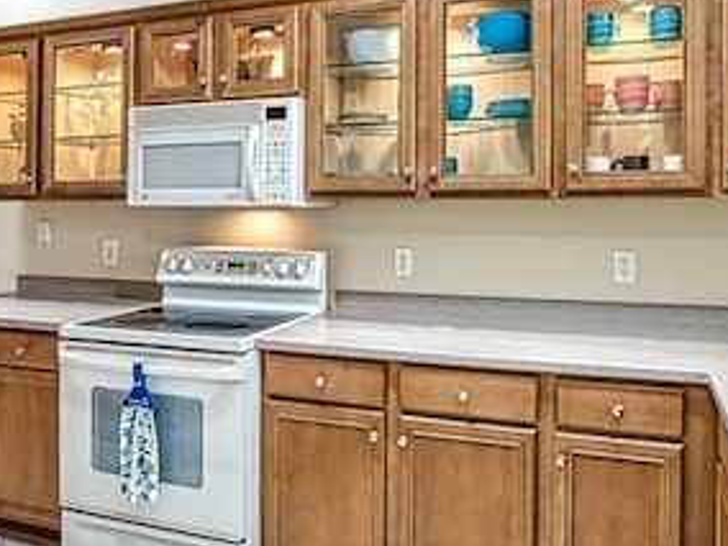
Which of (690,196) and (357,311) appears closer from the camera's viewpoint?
(690,196)

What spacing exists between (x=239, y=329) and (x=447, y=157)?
96 centimetres

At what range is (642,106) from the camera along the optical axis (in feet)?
7.76

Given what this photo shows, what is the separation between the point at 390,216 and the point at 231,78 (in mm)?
815

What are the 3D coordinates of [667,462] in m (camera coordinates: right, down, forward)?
(0.83, 0.51, 2.02)

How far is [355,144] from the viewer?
277 cm

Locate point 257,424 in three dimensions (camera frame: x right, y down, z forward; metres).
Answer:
(-0.35, 0.50, 2.54)

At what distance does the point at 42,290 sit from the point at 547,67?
2669 millimetres

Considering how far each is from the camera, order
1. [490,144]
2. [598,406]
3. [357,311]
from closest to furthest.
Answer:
[598,406]
[490,144]
[357,311]

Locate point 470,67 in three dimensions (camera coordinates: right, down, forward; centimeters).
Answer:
(38, -72, 257)

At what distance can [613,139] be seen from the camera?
2.40 meters

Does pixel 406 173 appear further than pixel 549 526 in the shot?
Yes

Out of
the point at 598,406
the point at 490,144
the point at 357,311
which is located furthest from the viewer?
the point at 357,311

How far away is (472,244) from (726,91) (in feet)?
3.42

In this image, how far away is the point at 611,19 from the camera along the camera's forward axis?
2.37 meters

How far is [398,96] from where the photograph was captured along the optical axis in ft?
8.66

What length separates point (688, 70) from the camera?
224 centimetres

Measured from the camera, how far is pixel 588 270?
2.69 metres

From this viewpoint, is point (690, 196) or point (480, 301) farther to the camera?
point (480, 301)

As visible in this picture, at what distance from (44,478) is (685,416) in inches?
92.3

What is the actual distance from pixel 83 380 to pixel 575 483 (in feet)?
5.63

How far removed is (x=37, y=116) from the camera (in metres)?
3.27

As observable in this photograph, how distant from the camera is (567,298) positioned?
8.91ft
